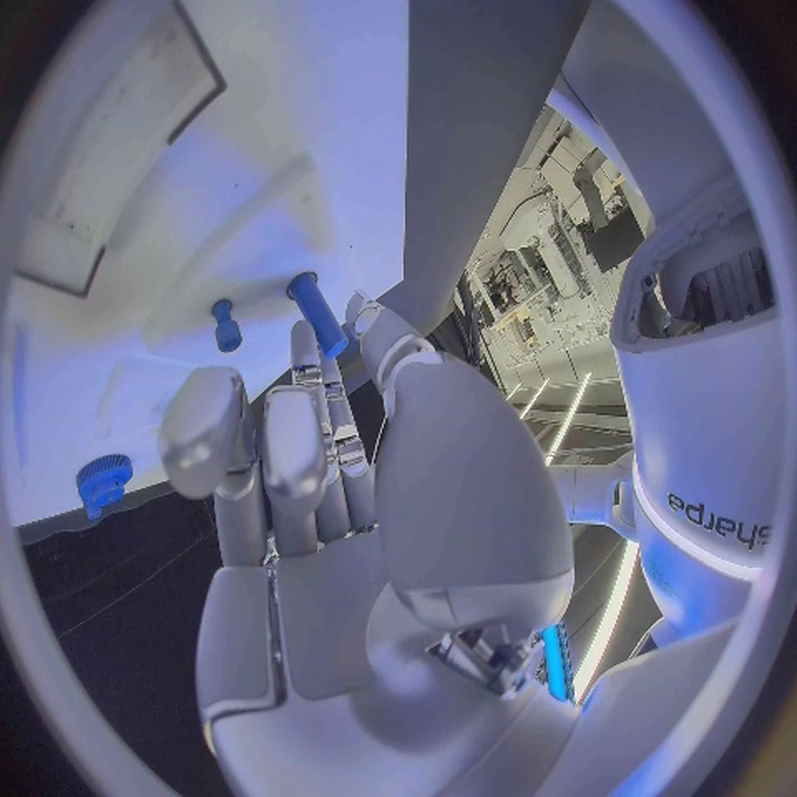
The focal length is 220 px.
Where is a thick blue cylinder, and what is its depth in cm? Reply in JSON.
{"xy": [303, 289], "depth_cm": 11.9}
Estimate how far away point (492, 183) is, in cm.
16.3
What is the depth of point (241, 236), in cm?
7.6
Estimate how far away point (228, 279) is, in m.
0.088
